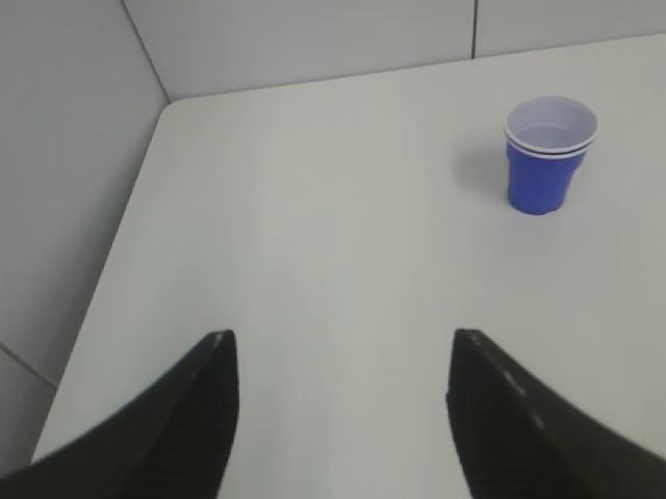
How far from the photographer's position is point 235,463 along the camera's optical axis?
1.216 ft

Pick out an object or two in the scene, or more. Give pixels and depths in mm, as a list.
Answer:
- cup (543, 177): 431 mm

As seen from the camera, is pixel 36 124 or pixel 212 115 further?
pixel 212 115

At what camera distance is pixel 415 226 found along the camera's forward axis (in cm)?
48.8

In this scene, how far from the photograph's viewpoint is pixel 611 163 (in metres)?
0.499

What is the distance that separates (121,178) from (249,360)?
293 millimetres

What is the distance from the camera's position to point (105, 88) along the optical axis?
56.8cm

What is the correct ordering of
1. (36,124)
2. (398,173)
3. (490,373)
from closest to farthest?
1. (490,373)
2. (36,124)
3. (398,173)

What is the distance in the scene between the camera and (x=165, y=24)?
622 mm

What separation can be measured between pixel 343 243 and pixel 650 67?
1.349ft

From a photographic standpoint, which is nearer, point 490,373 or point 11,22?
point 490,373

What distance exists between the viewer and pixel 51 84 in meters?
0.483

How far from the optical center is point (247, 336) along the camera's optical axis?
43.8cm

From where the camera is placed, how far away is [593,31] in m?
0.623

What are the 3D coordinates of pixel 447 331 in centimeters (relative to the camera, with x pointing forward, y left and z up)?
(41.3, -9.2, -7.9)

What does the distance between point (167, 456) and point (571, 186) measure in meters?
0.490

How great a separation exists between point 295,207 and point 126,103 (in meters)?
0.251

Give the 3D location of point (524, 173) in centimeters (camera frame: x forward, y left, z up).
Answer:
(43.6, -16.2, 5.0)
